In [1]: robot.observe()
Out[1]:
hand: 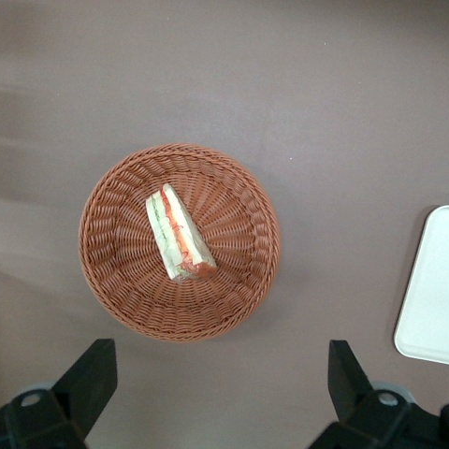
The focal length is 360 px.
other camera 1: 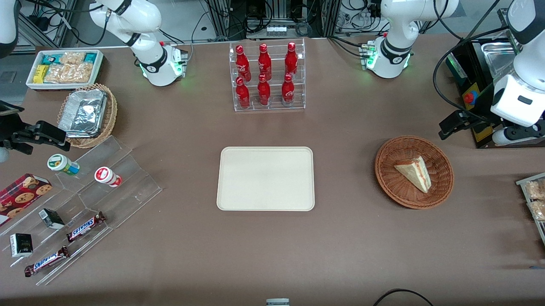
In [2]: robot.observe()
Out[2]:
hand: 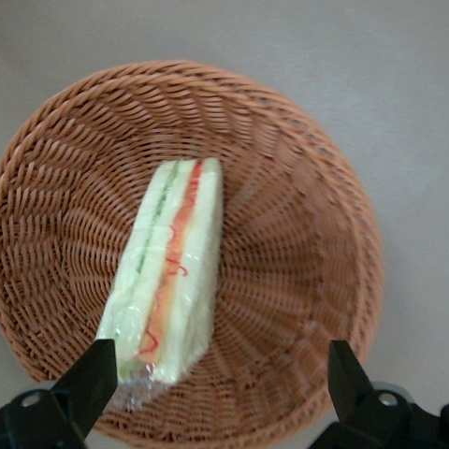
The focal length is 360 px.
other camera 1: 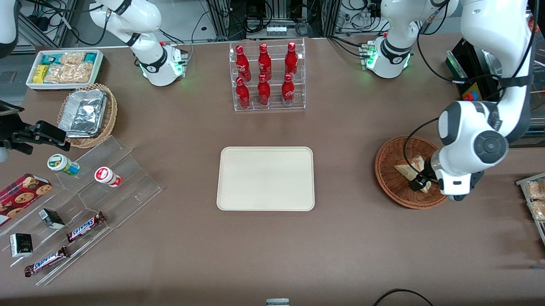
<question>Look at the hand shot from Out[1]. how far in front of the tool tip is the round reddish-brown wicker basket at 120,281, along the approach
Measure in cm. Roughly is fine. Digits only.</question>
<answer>39</answer>
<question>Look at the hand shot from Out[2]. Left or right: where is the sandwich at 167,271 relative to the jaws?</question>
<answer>left</answer>
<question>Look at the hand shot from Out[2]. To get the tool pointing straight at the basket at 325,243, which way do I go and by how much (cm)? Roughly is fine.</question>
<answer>7 right and 2 up</answer>
